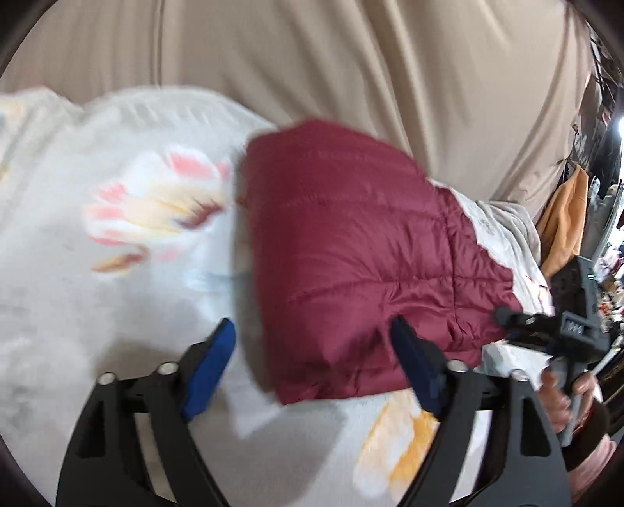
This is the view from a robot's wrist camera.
**Question:** Report the depth difference of the beige curtain at (x=312, y=59) with respect to point (x=367, y=375). (Unit: cm) No need to be exact. Spell it out.
**Answer:** sixteen centimetres

**Question:** How far back from the lens is the folded maroon puffer jacket at (x=351, y=254) (cm)? No need to be exact. Spell it out.
**Answer:** fifteen centimetres

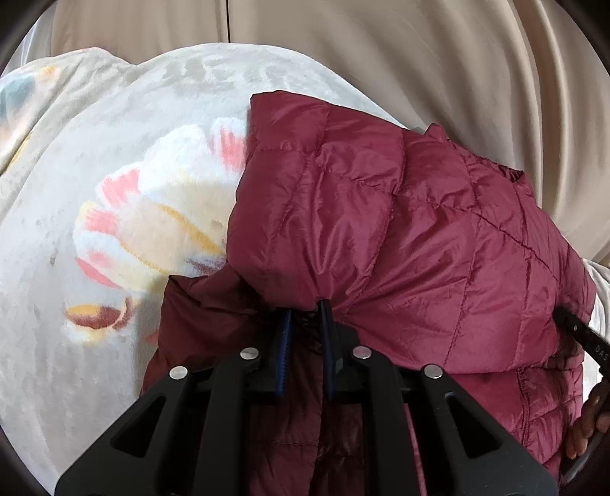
**Question:** How far back from the lens is the jacket at (x=400, y=228) (cm)? No need to be exact. Spell it out.
**Answer:** fifteen centimetres

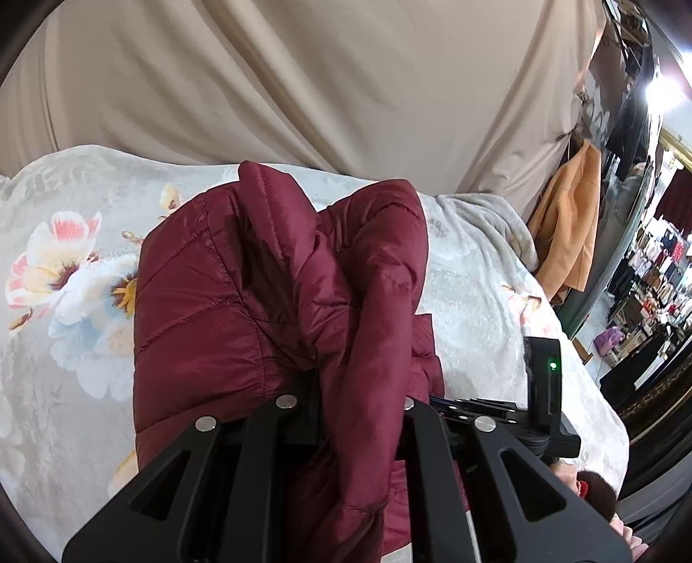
**Question:** How far back from the lens is the beige curtain at (x=303, y=87) (cm)? No need to be exact. Spell it out.
**Answer:** thirty-five centimetres

